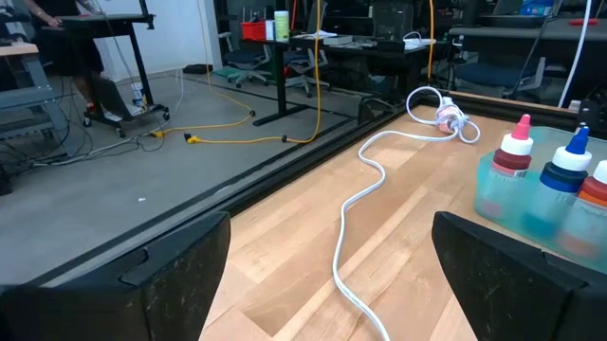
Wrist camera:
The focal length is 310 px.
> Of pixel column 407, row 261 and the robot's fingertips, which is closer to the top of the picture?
The robot's fingertips are nearer the top of the picture than pixel column 407, row 261.
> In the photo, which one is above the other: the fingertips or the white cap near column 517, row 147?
In the photo, the white cap near column 517, row 147 is above the fingertips.
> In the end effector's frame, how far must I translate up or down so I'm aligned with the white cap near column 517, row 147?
The up/down offset of the white cap near column 517, row 147 from the tool axis, in the gripper frame, is 2.6 cm down.
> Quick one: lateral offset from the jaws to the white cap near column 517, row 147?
Roughly 20.9 cm to the right for the white cap near column 517, row 147.
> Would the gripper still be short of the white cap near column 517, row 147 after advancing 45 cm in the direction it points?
no
